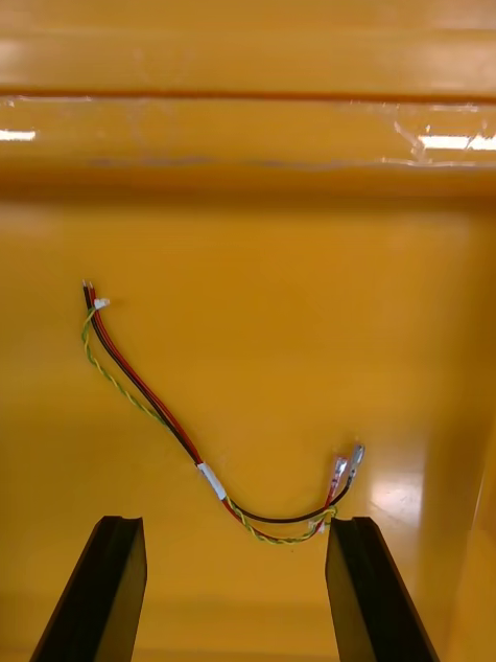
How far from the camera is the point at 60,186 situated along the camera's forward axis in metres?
0.171

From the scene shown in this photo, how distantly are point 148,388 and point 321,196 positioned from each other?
0.118m

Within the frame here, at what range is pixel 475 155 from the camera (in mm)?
111

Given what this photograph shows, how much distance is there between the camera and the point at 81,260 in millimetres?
180

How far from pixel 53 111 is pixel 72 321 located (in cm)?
10.2

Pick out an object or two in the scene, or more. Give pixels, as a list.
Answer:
- cable (195, 450)

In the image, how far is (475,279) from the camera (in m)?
0.184

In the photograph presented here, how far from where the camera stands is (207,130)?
0.356 ft

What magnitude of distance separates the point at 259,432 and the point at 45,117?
0.516 ft

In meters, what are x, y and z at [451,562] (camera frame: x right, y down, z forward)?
(0.114, 0.129, 0.231)

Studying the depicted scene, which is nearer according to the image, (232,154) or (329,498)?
(232,154)

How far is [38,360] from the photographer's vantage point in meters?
0.194

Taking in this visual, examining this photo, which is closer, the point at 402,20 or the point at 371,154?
the point at 371,154

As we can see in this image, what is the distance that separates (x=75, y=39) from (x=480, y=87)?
0.343 ft

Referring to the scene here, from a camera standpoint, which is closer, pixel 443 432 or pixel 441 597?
pixel 443 432

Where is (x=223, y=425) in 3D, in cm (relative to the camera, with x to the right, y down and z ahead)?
(-1.2, 4.6, 20.4)

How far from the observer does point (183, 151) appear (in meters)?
0.110

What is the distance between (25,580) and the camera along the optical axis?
23.5 cm
